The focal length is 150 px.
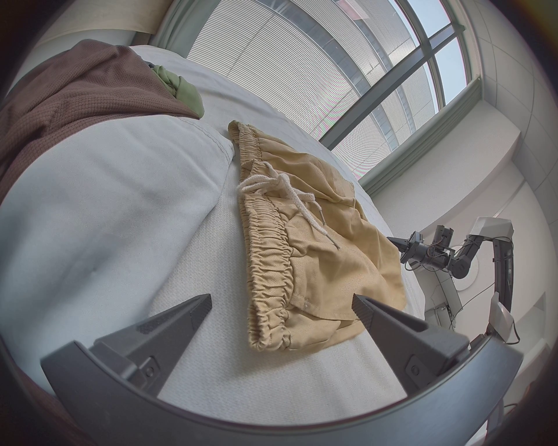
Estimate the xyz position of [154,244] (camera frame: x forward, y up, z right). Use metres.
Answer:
(0.070, -0.011, -0.070)

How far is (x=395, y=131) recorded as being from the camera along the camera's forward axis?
128.6 centimetres

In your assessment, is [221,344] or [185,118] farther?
[185,118]

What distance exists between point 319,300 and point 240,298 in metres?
0.07

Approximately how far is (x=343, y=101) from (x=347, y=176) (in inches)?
30.71

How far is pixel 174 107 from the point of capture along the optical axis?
4.14 inches

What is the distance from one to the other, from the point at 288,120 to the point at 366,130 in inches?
40.63

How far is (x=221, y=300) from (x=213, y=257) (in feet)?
0.11

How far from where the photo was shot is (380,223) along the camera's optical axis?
2.481ft

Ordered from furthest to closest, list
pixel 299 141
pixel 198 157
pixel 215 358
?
pixel 299 141 → pixel 198 157 → pixel 215 358

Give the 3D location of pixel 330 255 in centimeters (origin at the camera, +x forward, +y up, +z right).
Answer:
(13.5, -2.8, 4.8)

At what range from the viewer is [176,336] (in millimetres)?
52

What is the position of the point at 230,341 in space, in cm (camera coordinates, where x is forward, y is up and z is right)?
(7.8, -7.4, -3.0)

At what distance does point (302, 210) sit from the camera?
5.75 inches

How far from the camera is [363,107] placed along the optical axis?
1028 millimetres

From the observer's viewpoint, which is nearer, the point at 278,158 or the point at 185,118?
the point at 185,118

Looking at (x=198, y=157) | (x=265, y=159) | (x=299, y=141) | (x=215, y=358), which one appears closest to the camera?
(x=215, y=358)

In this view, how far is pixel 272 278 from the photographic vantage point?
93mm

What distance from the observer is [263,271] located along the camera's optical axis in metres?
0.09

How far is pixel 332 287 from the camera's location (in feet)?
0.46

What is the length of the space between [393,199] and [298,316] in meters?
2.36

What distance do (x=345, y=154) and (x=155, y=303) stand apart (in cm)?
175.1

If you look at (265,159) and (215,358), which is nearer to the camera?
(215,358)
